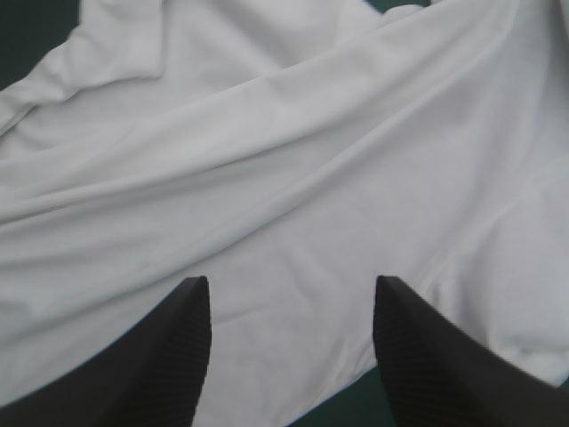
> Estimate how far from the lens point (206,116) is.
~32.1 cm
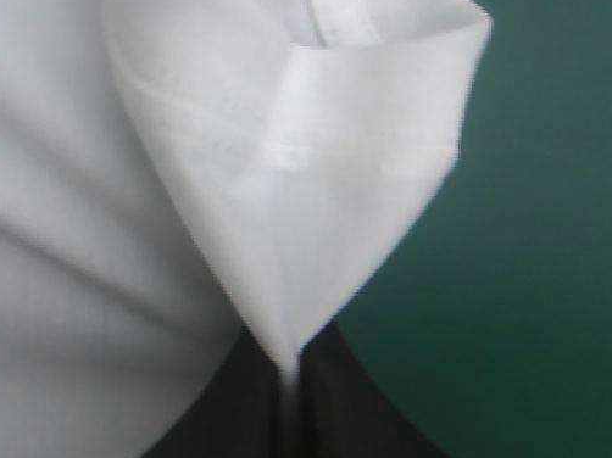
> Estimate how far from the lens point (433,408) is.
~18.0 cm
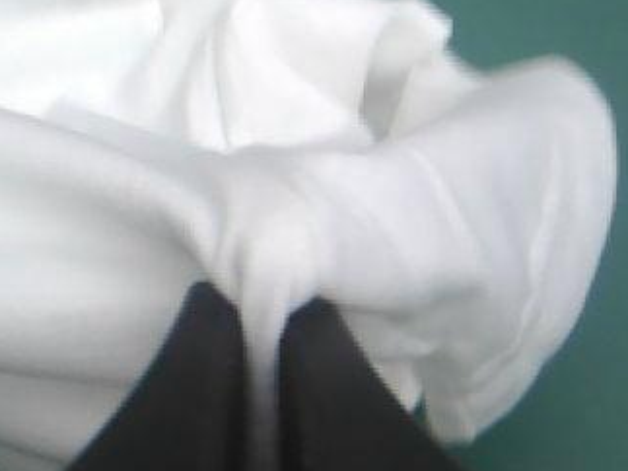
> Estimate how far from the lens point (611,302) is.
~27.5 cm
